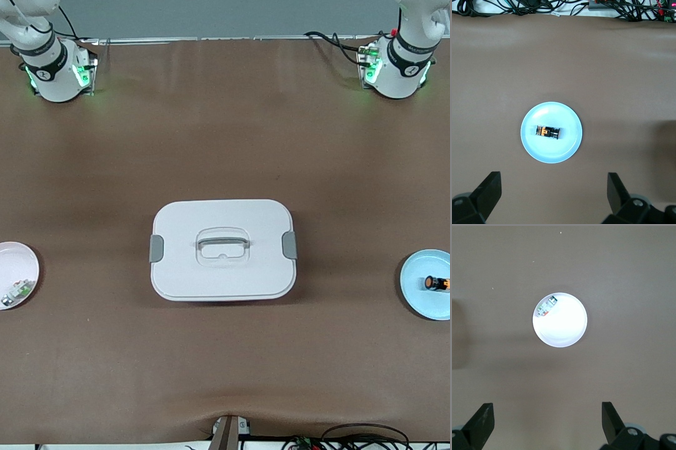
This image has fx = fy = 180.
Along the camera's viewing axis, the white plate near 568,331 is 64.0 cm out.
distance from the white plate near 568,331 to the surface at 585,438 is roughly 41.7 cm
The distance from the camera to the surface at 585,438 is 69.7 cm.
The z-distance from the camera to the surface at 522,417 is 69.0 cm.
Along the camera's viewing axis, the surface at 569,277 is 61.8 cm out.
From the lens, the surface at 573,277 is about 61.8 cm away.
